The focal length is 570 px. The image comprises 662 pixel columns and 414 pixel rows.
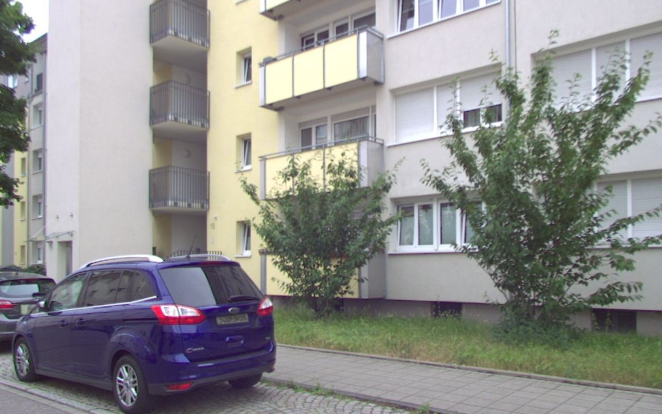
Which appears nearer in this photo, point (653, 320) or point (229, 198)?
point (653, 320)

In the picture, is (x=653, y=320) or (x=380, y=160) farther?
(x=380, y=160)

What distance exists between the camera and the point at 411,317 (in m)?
14.4

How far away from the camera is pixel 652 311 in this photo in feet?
35.5

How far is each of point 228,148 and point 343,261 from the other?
830cm

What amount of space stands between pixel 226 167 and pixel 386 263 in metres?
7.26

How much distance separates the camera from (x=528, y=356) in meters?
8.12

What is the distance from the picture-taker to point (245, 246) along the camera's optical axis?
743 inches

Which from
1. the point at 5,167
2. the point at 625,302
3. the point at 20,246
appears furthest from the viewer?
the point at 20,246

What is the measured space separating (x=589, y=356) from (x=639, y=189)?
484 centimetres

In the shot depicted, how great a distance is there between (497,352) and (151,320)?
5.37 meters

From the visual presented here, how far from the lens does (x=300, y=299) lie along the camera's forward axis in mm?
12297

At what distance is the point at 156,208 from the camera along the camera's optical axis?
18.9 meters

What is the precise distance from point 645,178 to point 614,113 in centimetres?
358

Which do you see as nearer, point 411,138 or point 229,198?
point 411,138

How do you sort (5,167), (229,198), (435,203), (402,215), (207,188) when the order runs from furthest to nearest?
1. (5,167)
2. (207,188)
3. (229,198)
4. (435,203)
5. (402,215)

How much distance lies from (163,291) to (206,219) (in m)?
14.1

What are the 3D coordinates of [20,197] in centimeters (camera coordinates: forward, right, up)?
(3633, -2004, 60)

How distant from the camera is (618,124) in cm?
917

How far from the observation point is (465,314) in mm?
13429

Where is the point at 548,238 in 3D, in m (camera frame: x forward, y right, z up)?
(9.75, 3.70, -0.53)

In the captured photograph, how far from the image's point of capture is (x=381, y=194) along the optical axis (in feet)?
41.7

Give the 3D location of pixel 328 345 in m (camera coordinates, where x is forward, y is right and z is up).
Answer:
(9.70, -0.05, -2.33)
